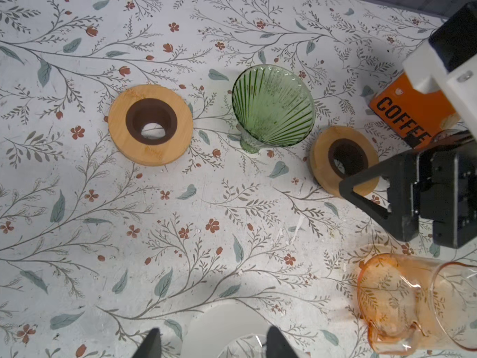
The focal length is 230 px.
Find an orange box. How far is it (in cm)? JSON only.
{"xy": [419, 114], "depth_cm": 34.6}
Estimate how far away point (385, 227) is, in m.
0.207
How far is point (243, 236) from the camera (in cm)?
29.2
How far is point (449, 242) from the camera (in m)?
0.164
